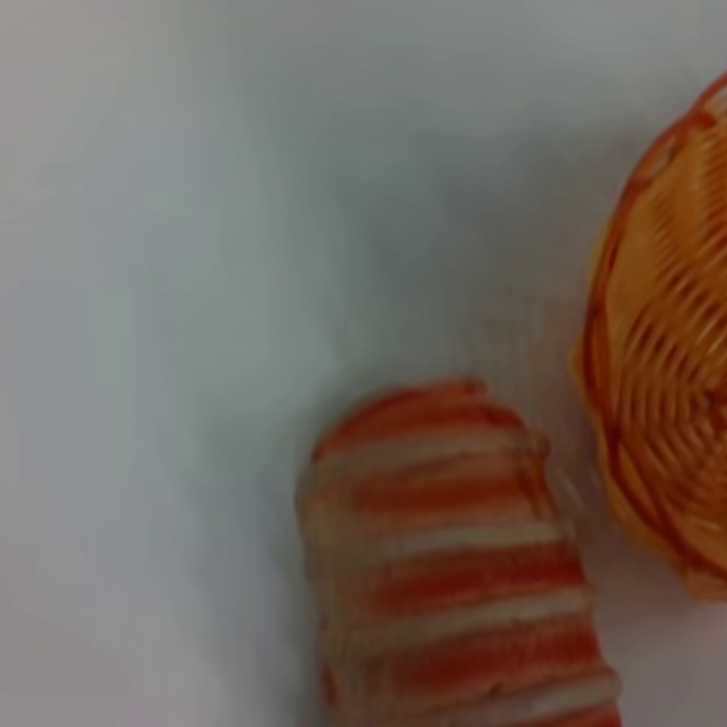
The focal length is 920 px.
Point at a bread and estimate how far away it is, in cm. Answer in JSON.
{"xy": [453, 591], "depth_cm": 18.5}
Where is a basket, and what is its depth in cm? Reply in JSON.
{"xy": [685, 349], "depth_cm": 24.3}
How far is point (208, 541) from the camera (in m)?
0.211
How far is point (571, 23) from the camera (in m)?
0.296
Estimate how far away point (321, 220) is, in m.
0.248
